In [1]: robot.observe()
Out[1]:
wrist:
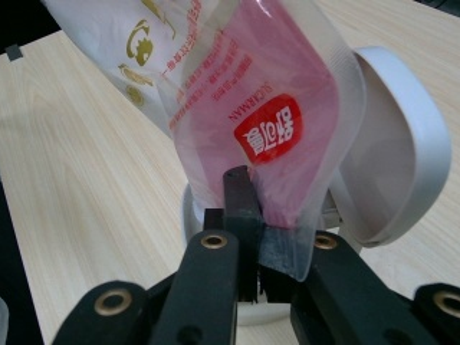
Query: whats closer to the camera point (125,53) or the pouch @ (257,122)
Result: the pouch @ (257,122)
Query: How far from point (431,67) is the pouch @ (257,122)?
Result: 373 millimetres
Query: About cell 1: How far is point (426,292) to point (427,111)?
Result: 60 millimetres
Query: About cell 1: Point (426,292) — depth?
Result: 61 millimetres
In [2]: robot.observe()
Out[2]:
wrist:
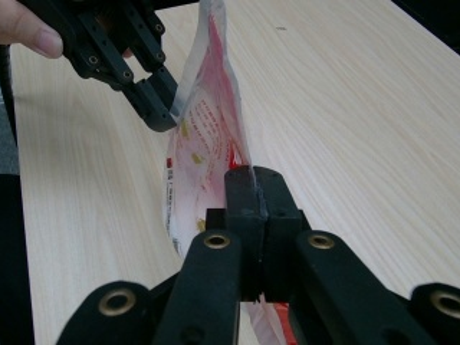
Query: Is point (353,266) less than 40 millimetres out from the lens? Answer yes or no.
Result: no
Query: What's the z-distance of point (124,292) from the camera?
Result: 60 millimetres
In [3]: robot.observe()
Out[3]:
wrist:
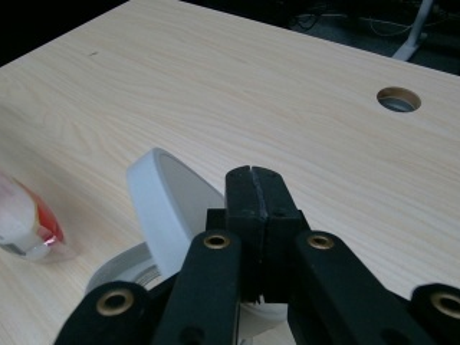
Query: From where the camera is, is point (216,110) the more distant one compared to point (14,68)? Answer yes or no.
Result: no
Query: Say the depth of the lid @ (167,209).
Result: 102 millimetres
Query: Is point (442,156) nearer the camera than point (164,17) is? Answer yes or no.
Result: yes
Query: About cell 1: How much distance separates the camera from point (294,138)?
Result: 87 millimetres
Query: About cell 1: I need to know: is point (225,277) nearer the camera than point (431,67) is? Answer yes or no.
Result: yes
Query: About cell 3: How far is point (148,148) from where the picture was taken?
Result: 356 millimetres
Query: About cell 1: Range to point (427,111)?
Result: 97 millimetres
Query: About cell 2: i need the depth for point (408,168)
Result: 344 millimetres
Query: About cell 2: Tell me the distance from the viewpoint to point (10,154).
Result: 1058 millimetres
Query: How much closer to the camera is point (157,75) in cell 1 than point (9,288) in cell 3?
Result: 115 millimetres
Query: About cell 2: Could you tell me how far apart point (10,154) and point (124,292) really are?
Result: 1246 millimetres
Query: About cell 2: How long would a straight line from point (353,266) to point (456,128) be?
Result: 407 millimetres
